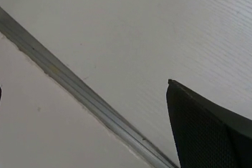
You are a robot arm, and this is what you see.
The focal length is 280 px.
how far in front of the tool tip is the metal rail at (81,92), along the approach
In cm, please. roughly 10.6 centimetres
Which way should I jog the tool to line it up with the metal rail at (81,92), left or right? left
